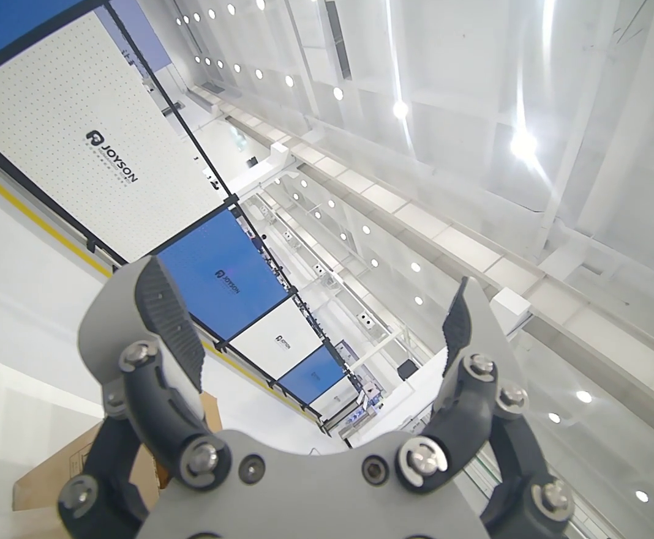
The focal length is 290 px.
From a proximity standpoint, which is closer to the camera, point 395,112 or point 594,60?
point 594,60

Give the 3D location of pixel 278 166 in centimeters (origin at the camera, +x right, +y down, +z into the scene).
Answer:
(-220.0, -471.9, 1310.7)

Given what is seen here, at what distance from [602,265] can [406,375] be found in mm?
5690

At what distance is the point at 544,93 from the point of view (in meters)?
6.241

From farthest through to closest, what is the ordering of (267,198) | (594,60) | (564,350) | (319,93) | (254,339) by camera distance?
(267,198) → (319,93) → (564,350) → (594,60) → (254,339)

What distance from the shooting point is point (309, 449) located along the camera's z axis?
13.989 ft

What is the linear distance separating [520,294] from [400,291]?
508.1cm

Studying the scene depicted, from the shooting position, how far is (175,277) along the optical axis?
2.645 meters

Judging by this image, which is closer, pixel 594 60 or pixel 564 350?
pixel 594 60

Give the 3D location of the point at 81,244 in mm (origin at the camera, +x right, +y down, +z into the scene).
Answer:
(-1815, -184, 2021)

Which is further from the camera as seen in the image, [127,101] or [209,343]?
[209,343]

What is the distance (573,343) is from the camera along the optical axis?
7065 mm

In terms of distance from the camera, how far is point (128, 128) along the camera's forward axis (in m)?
1.804

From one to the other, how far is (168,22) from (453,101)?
51.213 feet

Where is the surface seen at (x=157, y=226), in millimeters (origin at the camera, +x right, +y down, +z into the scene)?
(-1378, -355, 2290)

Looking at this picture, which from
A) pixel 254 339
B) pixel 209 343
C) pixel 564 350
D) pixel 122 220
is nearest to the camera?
pixel 122 220

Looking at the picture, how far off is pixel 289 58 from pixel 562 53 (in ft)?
32.007

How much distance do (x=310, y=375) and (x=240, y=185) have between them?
1016.0cm

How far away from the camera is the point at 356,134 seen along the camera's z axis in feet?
37.722

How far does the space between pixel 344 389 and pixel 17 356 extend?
5.546 m

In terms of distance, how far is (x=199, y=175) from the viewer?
7.356ft

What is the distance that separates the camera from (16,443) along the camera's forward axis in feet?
1.255

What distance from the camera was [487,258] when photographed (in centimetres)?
819.2
